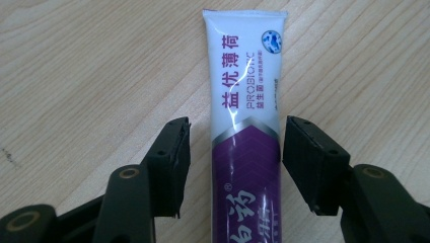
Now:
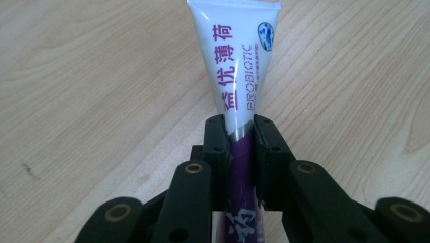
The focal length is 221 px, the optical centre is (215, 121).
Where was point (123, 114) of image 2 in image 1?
[118, 92]
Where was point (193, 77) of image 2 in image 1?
[202, 47]
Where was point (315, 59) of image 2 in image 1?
[354, 27]
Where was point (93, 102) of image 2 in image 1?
[82, 77]
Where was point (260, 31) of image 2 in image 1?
moved
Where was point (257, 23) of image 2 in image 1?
moved
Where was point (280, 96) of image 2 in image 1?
[309, 73]
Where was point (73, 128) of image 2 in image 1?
[59, 107]
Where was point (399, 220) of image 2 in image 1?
on the gripper
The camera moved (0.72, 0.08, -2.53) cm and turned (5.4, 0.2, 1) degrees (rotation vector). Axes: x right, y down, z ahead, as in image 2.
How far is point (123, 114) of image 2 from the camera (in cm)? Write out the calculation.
Same point in image 1: (118, 92)
Lens distortion: small
With the camera's turn undone = (118, 92) rotated by (-5.4, -0.2, -1) degrees = (118, 115)
Parallax in x = 118 − 123 = -5 px, too small to triangulate
Depth by eye ≈ 15.3 cm
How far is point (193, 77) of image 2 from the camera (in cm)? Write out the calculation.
Same point in image 1: (202, 47)
Lens distortion: small
With the camera's turn undone = (202, 47) rotated by (-5.4, -0.2, -1) degrees = (201, 70)
Parallax in x = 201 − 193 = 8 px, too small to triangulate
Depth by eye ≈ 15.6 cm
